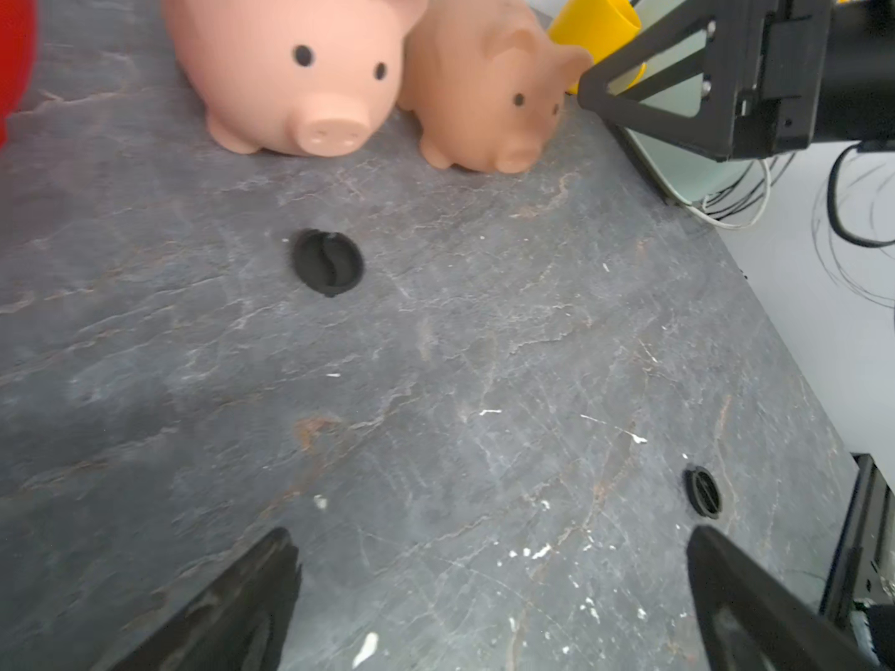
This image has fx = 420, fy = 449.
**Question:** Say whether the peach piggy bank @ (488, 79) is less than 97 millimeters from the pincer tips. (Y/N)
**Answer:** N

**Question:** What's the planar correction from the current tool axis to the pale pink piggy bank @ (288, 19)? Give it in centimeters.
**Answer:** Left by 8.1 centimeters and up by 10.6 centimeters.

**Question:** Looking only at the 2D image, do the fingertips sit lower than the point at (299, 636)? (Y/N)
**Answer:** N.

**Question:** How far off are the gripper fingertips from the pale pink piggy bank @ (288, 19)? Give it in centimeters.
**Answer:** 19.0 centimeters.

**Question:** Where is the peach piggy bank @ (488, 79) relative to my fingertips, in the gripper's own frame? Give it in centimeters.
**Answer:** Left by 0.1 centimeters, up by 8.4 centimeters and forward by 22.4 centimeters.

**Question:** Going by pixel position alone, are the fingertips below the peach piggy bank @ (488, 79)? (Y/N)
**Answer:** Y.

